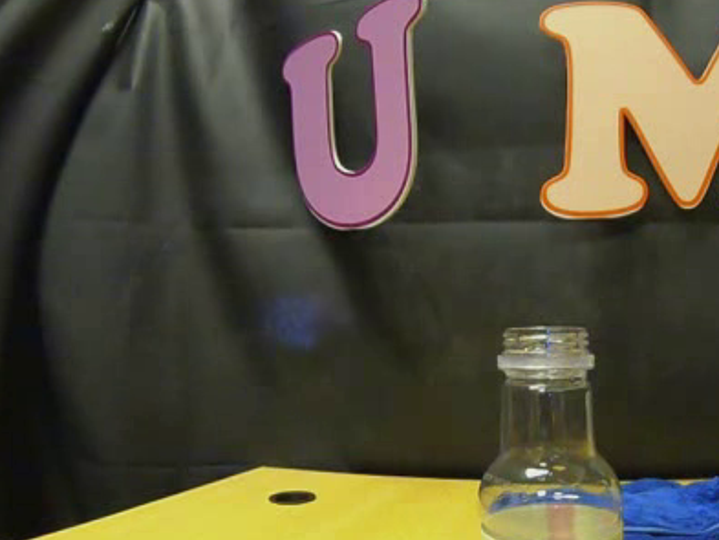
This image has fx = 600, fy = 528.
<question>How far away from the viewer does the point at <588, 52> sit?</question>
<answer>0.658 m</answer>
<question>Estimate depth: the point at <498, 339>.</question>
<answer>0.688 m</answer>
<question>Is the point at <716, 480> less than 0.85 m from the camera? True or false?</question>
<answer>true</answer>
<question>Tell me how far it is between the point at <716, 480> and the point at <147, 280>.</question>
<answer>0.856 m</answer>
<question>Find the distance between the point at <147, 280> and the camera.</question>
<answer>0.914 m</answer>
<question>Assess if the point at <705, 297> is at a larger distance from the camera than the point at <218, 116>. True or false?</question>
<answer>false</answer>
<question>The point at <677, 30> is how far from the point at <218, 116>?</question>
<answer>0.677 m</answer>
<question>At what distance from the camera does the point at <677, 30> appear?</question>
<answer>0.617 m</answer>
